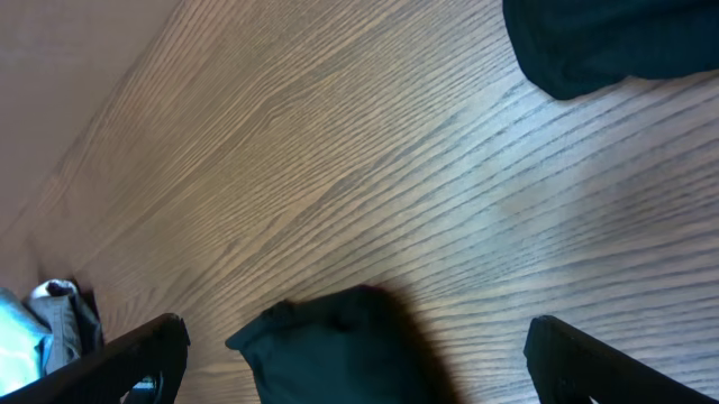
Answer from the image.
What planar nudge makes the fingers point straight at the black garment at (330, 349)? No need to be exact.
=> 21 millimeters to the left; 153 millimeters down
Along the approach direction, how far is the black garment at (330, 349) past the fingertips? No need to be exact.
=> roughly 139 millimeters
